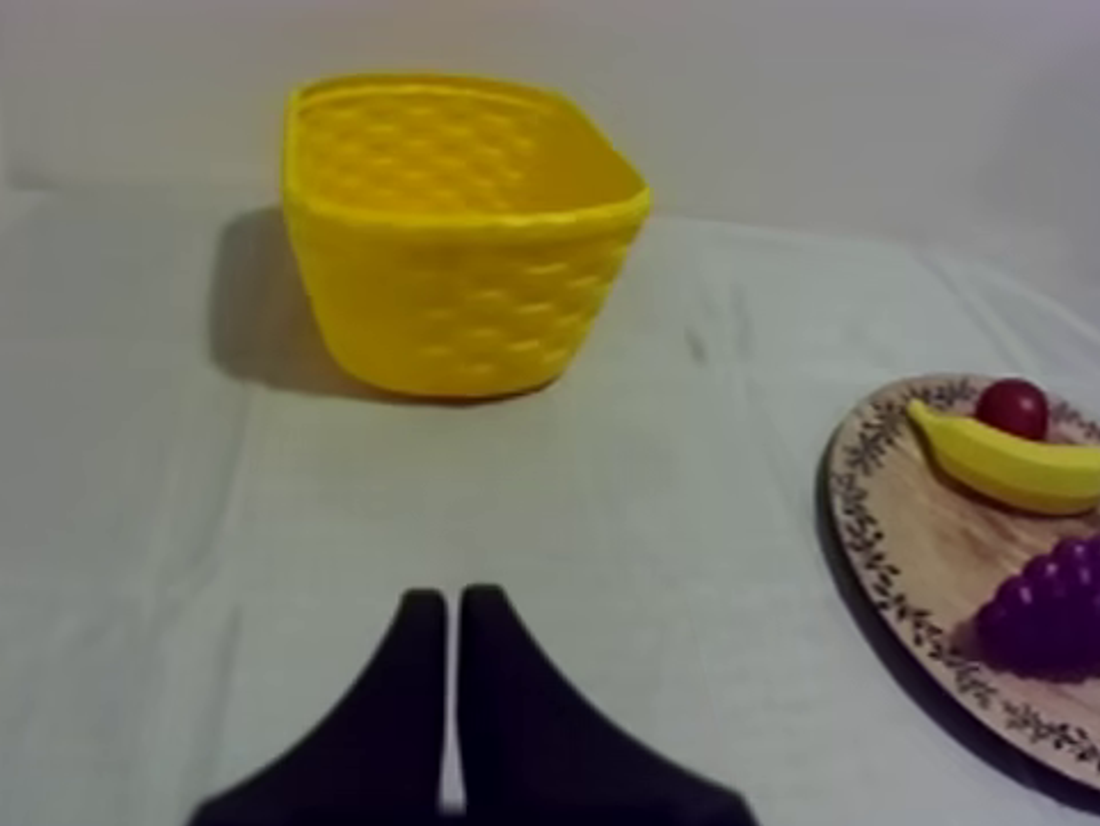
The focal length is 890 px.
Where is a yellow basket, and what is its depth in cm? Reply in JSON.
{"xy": [497, 223], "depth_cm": 39.2}
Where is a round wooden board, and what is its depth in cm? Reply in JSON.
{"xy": [934, 545], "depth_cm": 40.2}
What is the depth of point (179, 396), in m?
0.463
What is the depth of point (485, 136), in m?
0.592
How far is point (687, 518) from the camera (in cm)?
41.5
